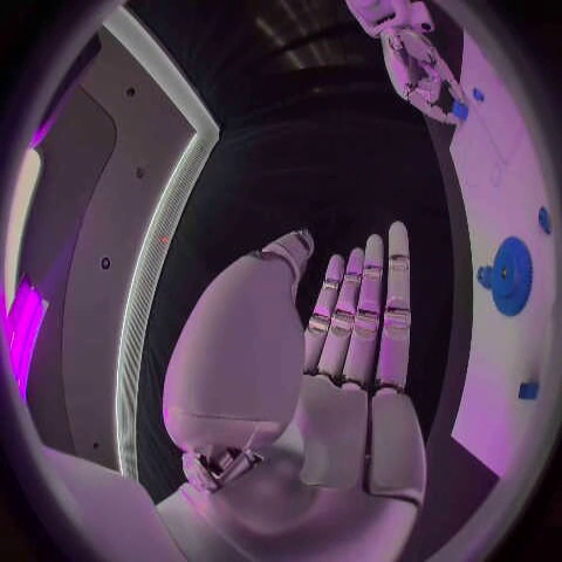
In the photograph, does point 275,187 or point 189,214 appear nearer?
point 275,187

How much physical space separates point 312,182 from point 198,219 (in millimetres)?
716

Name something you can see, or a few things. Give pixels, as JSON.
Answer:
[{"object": "blue gear", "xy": [511, 274]}]

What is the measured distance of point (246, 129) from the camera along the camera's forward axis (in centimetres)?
107.3

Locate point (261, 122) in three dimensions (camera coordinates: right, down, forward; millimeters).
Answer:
(-175, -991, 1007)

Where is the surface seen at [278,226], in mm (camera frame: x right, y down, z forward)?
(-25, -182, 655)

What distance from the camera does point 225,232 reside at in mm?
765

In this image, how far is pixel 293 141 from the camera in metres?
0.80

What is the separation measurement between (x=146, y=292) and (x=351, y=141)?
1.41 m

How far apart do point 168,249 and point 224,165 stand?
632 mm

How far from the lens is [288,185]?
70.2 centimetres

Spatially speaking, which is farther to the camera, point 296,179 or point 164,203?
point 164,203

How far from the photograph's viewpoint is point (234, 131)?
115.0 cm

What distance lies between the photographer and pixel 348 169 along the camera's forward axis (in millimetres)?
602

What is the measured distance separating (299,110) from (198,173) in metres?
0.89

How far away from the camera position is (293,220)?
25.06 inches

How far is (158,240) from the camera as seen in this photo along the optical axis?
35.01 inches

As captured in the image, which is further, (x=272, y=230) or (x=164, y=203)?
(x=164, y=203)
